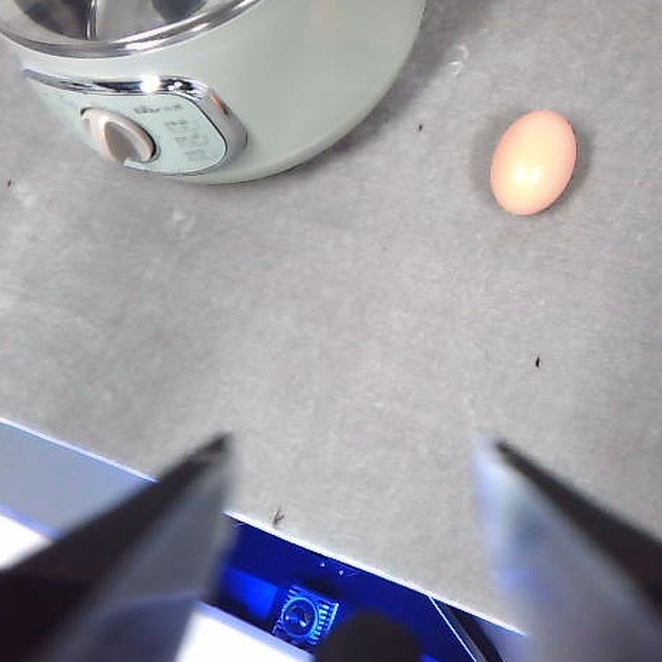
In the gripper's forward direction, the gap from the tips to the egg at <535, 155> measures 234 mm.
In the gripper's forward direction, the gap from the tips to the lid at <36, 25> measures 241 mm.
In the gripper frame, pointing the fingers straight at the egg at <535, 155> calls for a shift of 94 mm to the right and 32 mm up.
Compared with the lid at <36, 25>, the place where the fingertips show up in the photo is lower.
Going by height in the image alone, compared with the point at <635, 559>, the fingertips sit higher.
